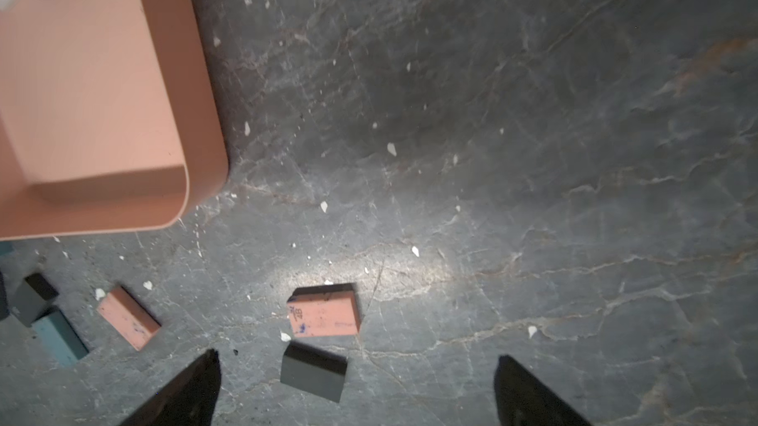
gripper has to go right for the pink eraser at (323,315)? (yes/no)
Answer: no
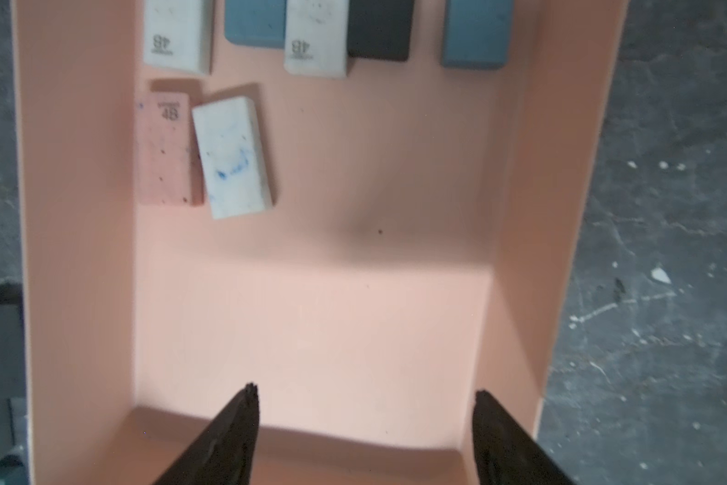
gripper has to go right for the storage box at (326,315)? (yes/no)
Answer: no
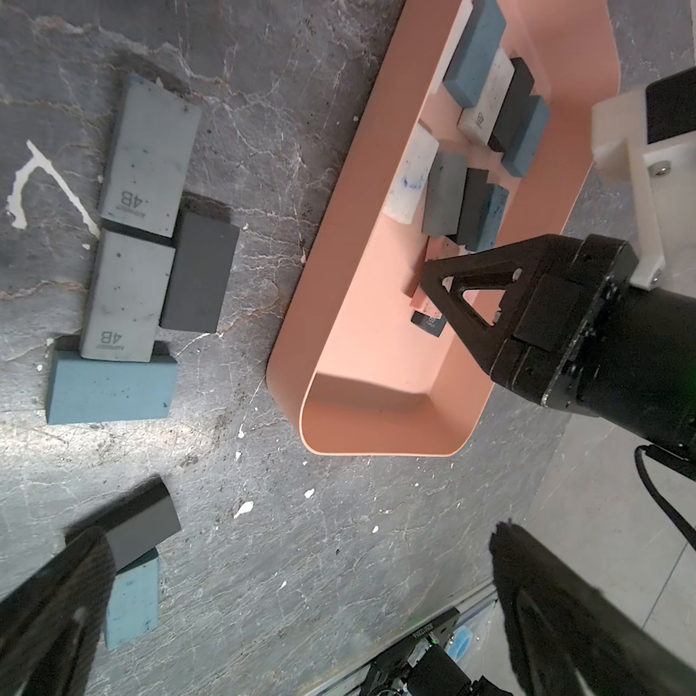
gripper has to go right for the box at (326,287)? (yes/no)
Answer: yes
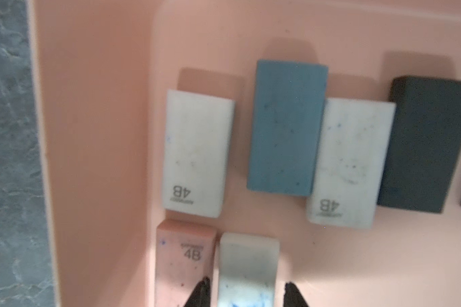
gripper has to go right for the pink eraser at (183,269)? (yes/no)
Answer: no
